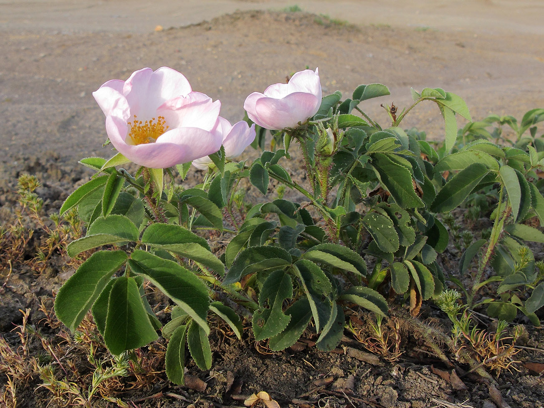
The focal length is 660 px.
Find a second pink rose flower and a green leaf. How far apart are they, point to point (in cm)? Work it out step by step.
Second pink rose flower: at (286, 102), depth ≈ 34.5 cm
Green leaf: at (174, 284), depth ≈ 32.1 cm
Gap in the image plane ≈ 10.8 cm
Depth gap = 34.5 − 32.1 = 2.4 cm
Straight-line distance = √(gap in the image plane² + depth gap²) = √(10.8² + 2.4²) = 11.1 cm
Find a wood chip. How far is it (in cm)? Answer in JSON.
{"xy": [364, 356], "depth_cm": 41.1}
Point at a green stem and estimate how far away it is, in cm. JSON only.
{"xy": [489, 246], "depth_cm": 42.7}
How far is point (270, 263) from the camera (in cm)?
35.8
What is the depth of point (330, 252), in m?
0.375
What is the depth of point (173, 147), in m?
0.303
